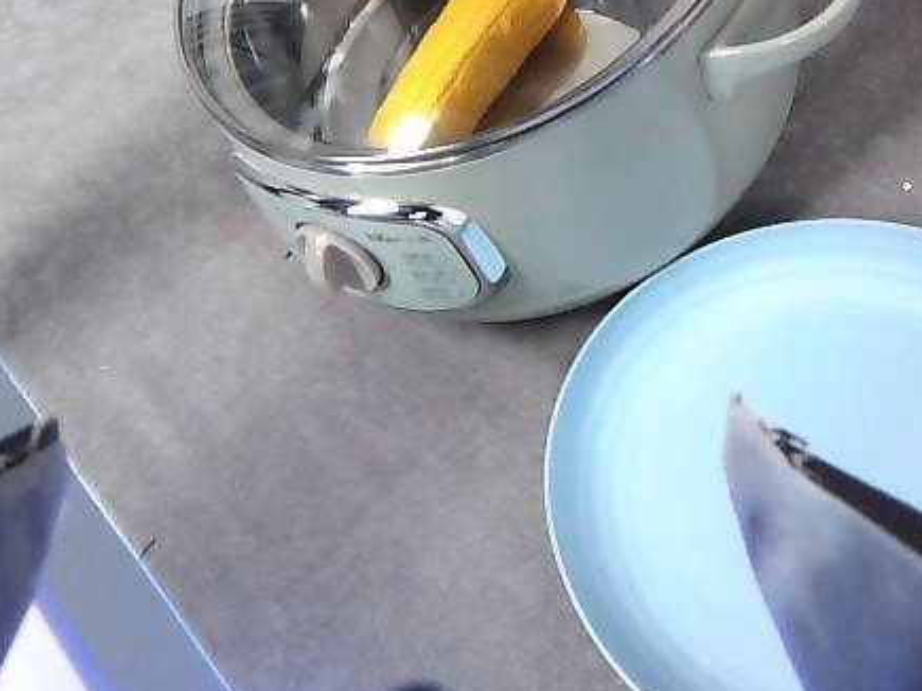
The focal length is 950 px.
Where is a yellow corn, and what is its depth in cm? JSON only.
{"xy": [477, 41], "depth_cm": 40.9}
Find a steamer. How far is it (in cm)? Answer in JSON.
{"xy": [560, 191], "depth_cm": 33.3}
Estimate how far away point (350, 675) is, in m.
0.38
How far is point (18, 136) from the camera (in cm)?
63.8
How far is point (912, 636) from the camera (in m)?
0.07
